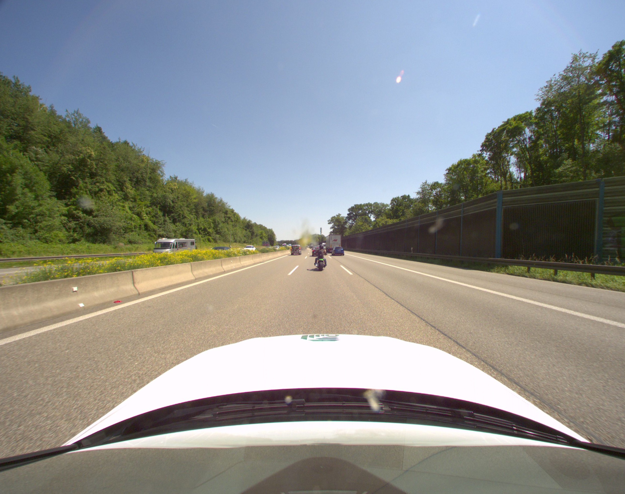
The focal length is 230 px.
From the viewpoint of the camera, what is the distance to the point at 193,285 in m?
9.67

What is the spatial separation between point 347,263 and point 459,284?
12.5 metres

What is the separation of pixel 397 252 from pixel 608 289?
884 inches

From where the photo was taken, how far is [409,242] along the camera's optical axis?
29.5 metres

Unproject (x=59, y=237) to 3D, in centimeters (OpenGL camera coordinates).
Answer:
(-3202, 98, -2911)

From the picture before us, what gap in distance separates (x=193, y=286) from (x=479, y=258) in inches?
630

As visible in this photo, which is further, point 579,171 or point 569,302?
point 579,171

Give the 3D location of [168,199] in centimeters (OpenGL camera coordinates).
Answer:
(-3530, 1082, -5575)

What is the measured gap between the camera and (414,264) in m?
18.7

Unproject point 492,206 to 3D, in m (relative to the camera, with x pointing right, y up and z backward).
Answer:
(11.62, 2.56, -15.43)

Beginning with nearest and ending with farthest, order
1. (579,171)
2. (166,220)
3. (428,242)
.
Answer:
(428,242) < (579,171) < (166,220)

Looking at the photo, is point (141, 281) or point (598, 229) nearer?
point (141, 281)

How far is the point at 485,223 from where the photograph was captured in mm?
16004

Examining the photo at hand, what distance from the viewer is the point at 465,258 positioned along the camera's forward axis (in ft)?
53.2

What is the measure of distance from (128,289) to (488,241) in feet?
63.7

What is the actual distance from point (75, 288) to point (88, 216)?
1584 inches

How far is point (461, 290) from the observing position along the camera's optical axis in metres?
7.72

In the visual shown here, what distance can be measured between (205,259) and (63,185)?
4257 cm

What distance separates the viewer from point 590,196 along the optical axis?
480 inches

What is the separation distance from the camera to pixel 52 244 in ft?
91.7

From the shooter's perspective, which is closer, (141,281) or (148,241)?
(141,281)

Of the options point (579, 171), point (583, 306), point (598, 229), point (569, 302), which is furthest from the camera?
point (579, 171)

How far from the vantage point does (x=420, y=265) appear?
18.0 metres
